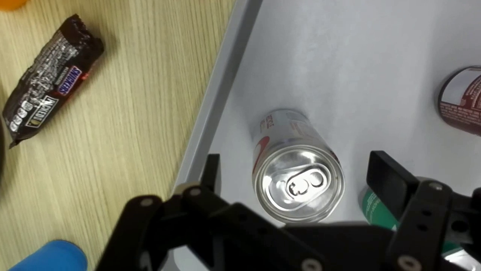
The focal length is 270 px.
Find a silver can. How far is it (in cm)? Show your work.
Position in the image: (298, 175)
Opposite edges: (253, 167), (339, 164)
Apparent size = sqrt((339 - 253)^2 + (167 - 164)^2) = 86 px
Physical size: about 5.2 cm
Distance from the camera = focal length * physical size / apparent size = 270 * 5.2 / 86 = 16.3 cm
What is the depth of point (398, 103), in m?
0.253
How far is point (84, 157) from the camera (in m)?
0.284
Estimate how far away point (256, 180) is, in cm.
16.8
